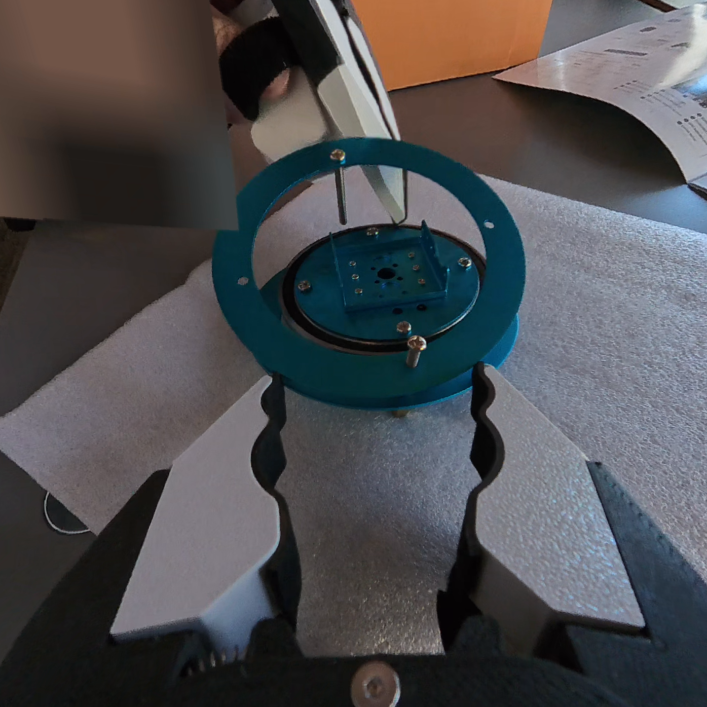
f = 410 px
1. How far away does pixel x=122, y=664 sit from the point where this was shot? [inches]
2.1in.
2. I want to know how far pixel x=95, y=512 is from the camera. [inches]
5.8in.
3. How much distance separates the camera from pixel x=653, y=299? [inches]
7.4in.
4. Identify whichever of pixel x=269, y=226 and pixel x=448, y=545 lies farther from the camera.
Pixel x=269, y=226.
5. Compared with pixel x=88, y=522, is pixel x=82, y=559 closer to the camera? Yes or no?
Yes.
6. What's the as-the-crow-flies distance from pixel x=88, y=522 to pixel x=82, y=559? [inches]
3.6in.
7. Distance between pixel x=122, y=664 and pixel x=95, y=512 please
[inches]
4.4in.
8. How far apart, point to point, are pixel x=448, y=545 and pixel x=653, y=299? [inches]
6.1in.
